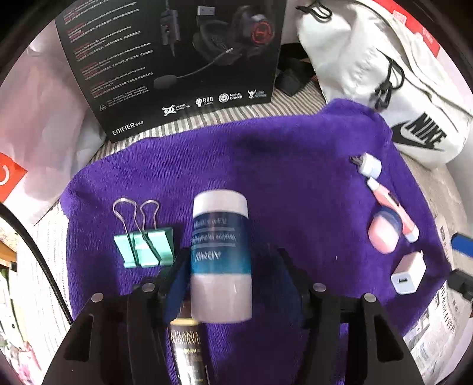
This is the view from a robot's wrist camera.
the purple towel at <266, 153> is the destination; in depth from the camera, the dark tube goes farther
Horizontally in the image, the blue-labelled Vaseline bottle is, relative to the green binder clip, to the right.
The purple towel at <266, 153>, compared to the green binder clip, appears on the right side in the image.
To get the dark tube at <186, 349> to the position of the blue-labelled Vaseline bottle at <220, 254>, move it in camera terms 0.02 meters to the right, 0.07 meters up and 0.00 meters forward.
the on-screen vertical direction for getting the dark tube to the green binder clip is up
